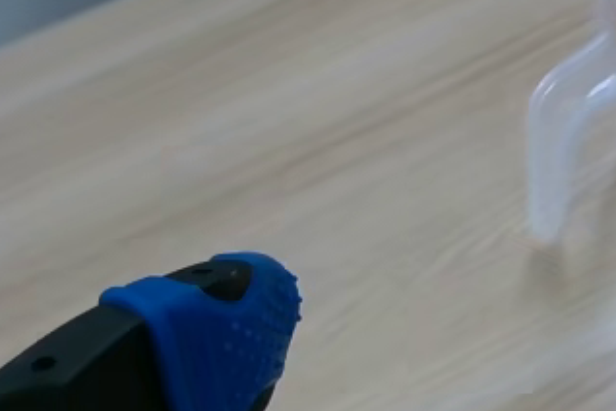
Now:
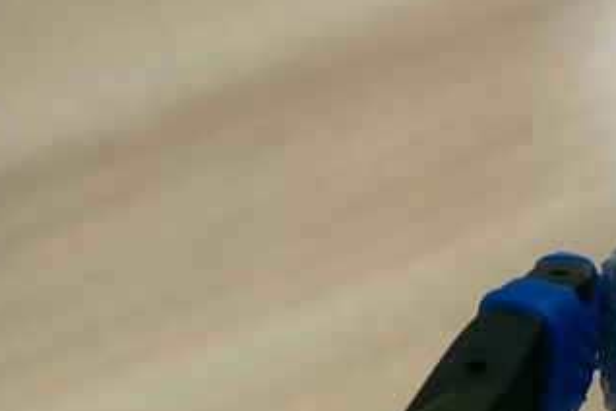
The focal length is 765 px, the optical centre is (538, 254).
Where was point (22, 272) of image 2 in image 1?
out of view
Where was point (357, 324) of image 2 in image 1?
out of view
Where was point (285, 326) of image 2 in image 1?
out of view
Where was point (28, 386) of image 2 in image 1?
out of view
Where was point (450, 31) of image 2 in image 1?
out of view
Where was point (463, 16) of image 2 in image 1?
out of view
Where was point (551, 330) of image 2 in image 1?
on the gripper
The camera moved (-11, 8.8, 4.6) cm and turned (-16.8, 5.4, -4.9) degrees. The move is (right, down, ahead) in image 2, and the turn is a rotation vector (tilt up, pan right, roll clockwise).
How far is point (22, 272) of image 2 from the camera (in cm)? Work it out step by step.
Same point in image 1: out of view, so can't triangulate
Depth ≈ 23.3 cm
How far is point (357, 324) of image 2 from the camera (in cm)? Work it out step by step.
Same point in image 1: out of view, so can't triangulate
Depth ≈ 22.8 cm
